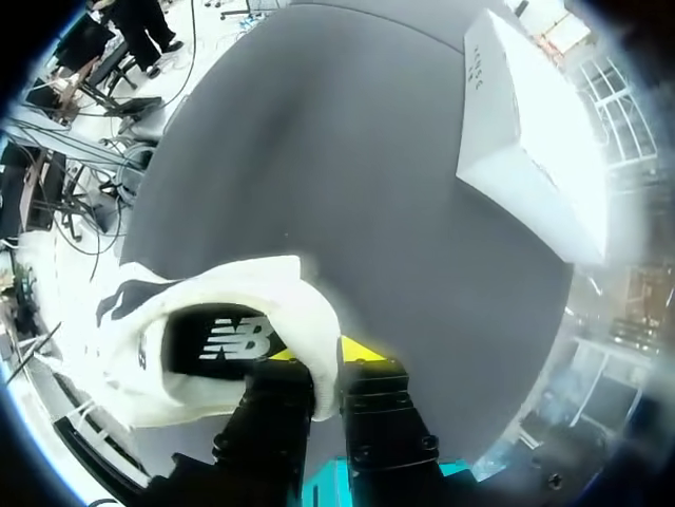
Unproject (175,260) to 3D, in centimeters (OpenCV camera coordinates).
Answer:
(-16.9, 0.5, 20.1)

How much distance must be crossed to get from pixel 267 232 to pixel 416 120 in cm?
20.5

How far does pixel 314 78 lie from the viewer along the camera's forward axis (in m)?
0.203

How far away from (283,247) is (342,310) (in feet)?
0.266

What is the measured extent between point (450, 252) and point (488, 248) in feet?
0.191

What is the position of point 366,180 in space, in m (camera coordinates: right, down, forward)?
(0.035, -0.074, 0.207)

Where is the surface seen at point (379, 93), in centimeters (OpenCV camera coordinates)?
(5.7, -18.9, 20.5)

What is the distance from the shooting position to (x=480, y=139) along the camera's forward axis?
19.0 centimetres

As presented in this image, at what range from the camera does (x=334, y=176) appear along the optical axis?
0.675 feet

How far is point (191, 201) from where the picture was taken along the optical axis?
0.659ft

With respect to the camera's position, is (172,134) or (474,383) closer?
(172,134)

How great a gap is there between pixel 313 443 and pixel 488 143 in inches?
16.86

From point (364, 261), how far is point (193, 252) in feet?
0.575

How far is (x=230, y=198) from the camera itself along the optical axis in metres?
0.203

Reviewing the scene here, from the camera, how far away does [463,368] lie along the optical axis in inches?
8.53

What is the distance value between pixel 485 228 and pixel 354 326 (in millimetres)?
186

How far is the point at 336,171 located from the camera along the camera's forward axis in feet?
0.675

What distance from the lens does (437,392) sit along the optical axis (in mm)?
216

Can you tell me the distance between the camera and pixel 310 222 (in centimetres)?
20.6
